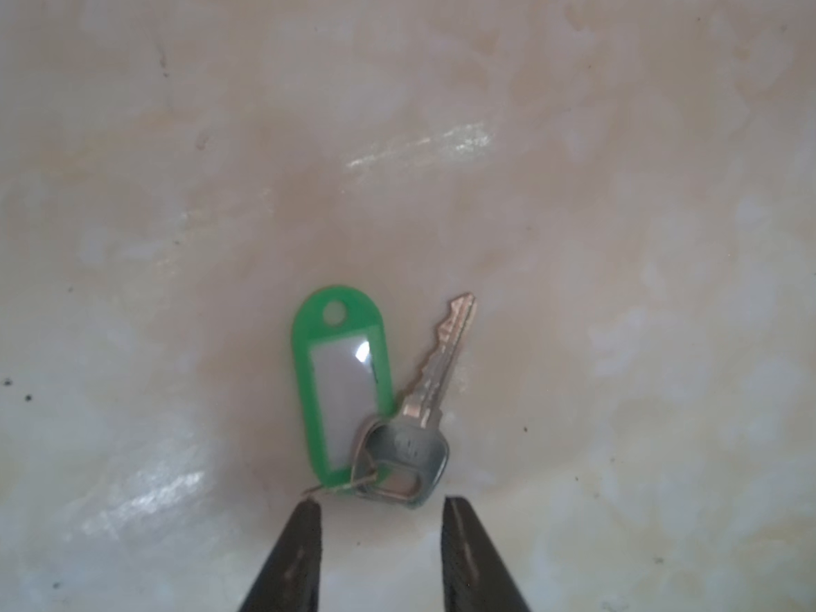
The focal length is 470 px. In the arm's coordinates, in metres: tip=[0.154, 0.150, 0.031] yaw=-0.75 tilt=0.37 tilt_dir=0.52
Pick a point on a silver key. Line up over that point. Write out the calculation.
Silver key: at (429, 396)
Spot straight below the gripper: (365, 469)
Error right in the picture ≈ 0.017 m
Error up in the picture ≈ 0.016 m
Picture right, in the arm's axes = (cos(yaw), sin(yaw)) = (cos(-0.75), sin(-0.75)) = (0.732, -0.682)
Picture up, in the arm's axes = (-sin(yaw), cos(yaw)) = (0.682, 0.732)
Move = error right × picture right + error up × picture up = 0.017 × (0.732, -0.682) + 0.016 × (0.682, 0.732) = (0.023, 0.000) m
New position = tip + move = (0.154, 0.150) + (0.023, 0.000) = (0.177, 0.150) m
Length of the move = √(0.023² + 0.000²) = 0.023 m
Already lined up (within 0.02 m)? 0.023 ≥ 0.02, so no
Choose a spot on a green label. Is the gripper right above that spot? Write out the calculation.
Green label: at (342, 381)
Spot straight below the gripper: (365, 469)
Error right in the picture ≈ -0.006 m
Error up in the picture ≈ 0.021 m
Picture right, in the arm's axes = (cos(yaw), sin(yaw)) = (cos(-0.75), sin(-0.75)) = (0.732, -0.682)
Picture up, in the arm's axes = (-sin(yaw), cos(yaw)) = (0.682, 0.732)
Move = error right × picture right + error up × picture up = -0.006 × (0.732, -0.682) + 0.021 × (0.682, 0.732) = (0.010, 0.019) m
New position = tip + move = (0.154, 0.150) + (0.010, 0.019) = (0.164, 0.169) m
Length of the move = √(0.010² + 0.019²) = 0.021 m
Lined up (within 0.02 m)? 0.021 ≥ 0.02, so no
